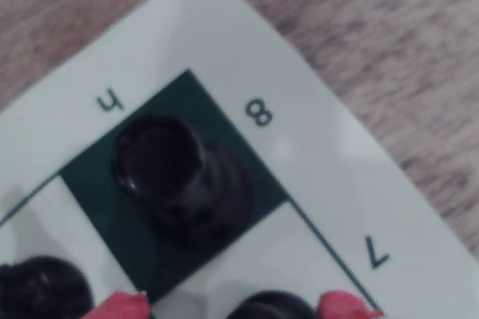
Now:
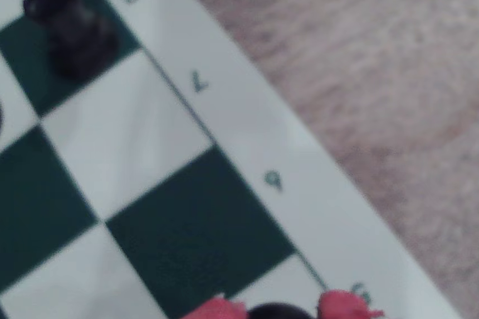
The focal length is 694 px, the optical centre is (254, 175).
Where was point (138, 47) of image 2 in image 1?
[282, 198]
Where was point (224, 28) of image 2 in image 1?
[401, 166]
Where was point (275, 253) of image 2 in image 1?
out of view
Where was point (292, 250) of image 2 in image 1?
out of view
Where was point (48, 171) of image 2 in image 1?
out of view
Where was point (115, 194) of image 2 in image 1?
out of view
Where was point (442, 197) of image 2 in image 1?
out of view
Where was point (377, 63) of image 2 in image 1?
out of view
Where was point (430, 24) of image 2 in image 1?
out of view
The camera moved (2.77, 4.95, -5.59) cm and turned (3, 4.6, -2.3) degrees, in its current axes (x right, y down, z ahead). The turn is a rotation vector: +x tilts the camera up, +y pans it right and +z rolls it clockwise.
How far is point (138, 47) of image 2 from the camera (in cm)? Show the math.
Same point in image 1: (282, 198)
Lens distortion: too large to triangulate
Depth by eye: about 19.8 cm
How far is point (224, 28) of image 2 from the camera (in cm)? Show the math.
Same point in image 1: (401, 166)
Lens distortion: small
Without the rotation = (401, 166) rotated by (-3, -4.6, 2.3) degrees = (343, 207)
Shift in y = 207 - 28 = 179 px
Pixels from centre = 207 - 175 = 32 px
Depth = (focal length * move down - pixels from centre * move ahead) / shift = (694 * 4.95 - 32 * (-5.59)) / 179 = (3435.3 - (-178.88)) / 179 = 3614.18 / 179 = 20.2 cm
